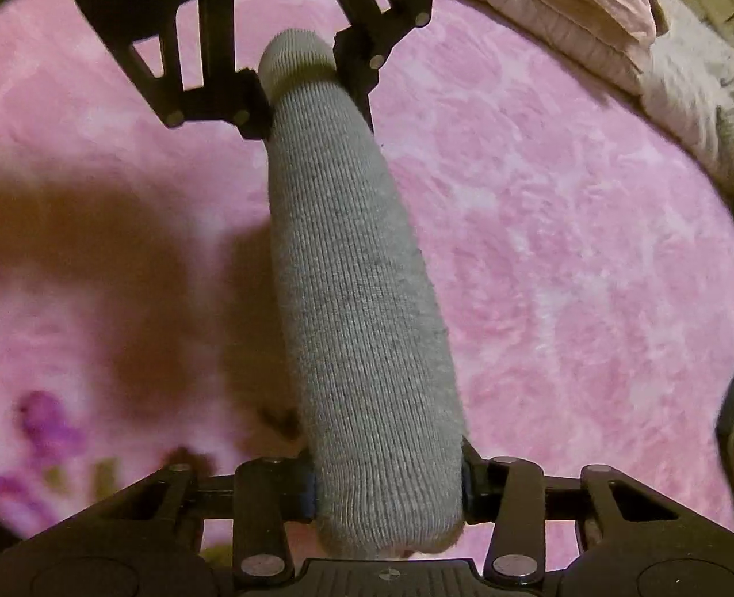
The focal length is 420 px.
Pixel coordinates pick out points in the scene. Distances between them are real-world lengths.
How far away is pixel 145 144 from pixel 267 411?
0.828 ft

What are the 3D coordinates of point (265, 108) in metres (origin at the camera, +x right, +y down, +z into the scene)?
(-0.038, -0.071, 0.146)

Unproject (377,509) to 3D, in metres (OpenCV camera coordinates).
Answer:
(0.002, 0.044, 0.083)

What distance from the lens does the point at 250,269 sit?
325mm

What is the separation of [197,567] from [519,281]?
398 millimetres

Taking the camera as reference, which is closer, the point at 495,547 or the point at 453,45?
the point at 495,547

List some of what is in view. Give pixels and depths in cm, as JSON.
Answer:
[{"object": "blanket", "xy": [561, 256], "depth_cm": 43.5}]

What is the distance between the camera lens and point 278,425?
0.962 feet

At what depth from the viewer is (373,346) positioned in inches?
3.95

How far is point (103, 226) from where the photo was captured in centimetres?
29.9

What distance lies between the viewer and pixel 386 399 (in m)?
0.10

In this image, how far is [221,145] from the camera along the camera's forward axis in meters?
0.35

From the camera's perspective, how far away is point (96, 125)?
31.8 centimetres

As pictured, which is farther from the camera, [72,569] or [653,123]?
[653,123]

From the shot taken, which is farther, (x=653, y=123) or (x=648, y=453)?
(x=653, y=123)

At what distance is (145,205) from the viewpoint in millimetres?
314

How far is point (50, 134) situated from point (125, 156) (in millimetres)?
92

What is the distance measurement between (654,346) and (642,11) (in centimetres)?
48.0
